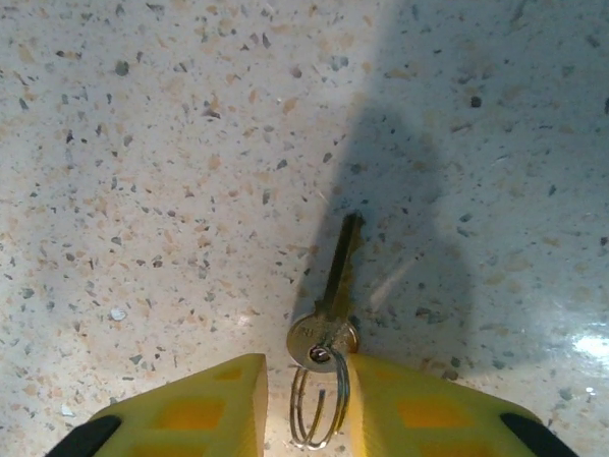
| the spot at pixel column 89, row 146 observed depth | 9.7 cm |
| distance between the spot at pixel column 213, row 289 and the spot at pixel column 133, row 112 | 4.6 cm |
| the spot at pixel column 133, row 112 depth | 9.2 cm |
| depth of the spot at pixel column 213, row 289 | 9.7 cm |
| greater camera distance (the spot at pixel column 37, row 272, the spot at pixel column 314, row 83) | the spot at pixel column 37, row 272 |
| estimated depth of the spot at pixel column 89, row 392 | 11.5 cm |
